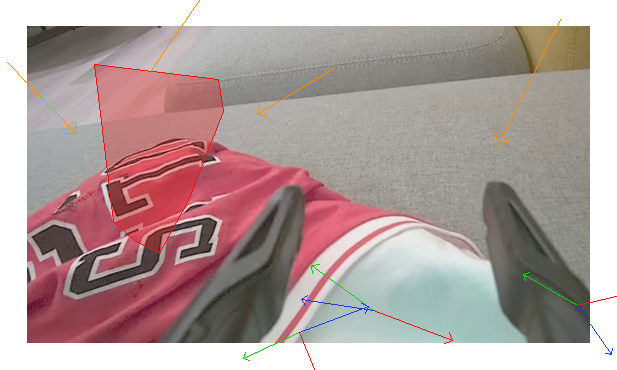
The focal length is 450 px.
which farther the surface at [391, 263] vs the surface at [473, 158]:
the surface at [473, 158]
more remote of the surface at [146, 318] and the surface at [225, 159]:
the surface at [225, 159]
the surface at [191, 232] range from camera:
23.1 centimeters
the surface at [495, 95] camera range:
37.2 centimeters
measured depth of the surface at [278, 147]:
38.2 centimeters
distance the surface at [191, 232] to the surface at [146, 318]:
4.2 centimeters
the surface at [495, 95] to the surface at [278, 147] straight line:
19.6 centimeters
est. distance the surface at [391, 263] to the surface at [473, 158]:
14.0 centimeters
